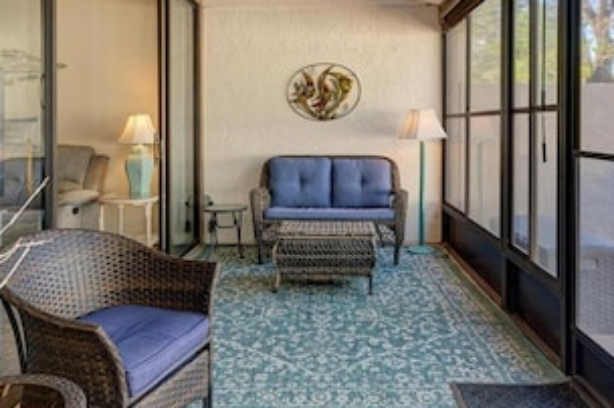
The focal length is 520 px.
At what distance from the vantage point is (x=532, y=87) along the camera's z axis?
3.12 metres

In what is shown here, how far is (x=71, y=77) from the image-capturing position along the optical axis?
13.7 ft

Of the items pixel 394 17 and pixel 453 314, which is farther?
pixel 394 17

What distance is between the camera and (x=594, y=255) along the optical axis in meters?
2.48

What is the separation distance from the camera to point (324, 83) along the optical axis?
213 inches

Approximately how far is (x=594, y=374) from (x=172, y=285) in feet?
6.51

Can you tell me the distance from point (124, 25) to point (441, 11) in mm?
3159

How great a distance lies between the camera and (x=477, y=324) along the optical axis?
3441 mm

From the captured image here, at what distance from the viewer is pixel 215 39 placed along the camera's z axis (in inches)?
211

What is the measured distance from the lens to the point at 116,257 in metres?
2.42

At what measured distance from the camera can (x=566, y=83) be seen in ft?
8.34

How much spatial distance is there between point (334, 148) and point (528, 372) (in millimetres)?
3232

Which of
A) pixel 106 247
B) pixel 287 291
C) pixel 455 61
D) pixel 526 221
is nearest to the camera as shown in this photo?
pixel 106 247

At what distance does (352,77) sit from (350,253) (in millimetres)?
2230

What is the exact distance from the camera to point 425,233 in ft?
18.4

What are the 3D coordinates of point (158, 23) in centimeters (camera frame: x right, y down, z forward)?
(-124, -154, 426)

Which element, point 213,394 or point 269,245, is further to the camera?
point 269,245

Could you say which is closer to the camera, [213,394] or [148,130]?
[213,394]

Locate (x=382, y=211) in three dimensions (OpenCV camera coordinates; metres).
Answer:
(0.75, 0.03, 5.05)

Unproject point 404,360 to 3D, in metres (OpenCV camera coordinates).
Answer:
(0.54, 0.82, 2.95)

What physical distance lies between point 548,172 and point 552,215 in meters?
0.24

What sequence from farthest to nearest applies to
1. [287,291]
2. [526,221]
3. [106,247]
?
1. [287,291]
2. [526,221]
3. [106,247]

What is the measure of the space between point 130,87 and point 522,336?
3648 mm
